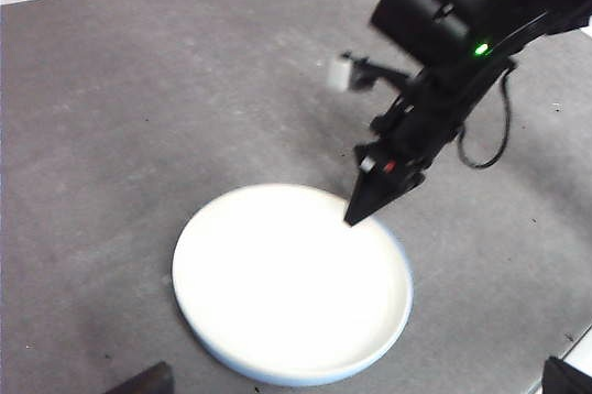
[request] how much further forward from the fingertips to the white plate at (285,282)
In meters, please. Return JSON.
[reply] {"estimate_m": 0.32}
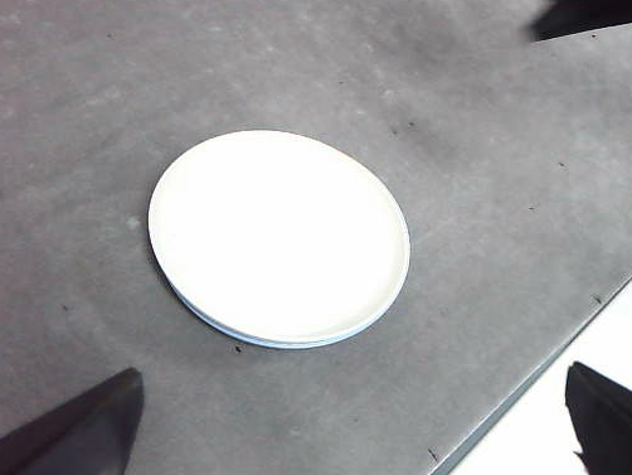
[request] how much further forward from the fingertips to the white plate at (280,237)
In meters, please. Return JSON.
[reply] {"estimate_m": 0.34}
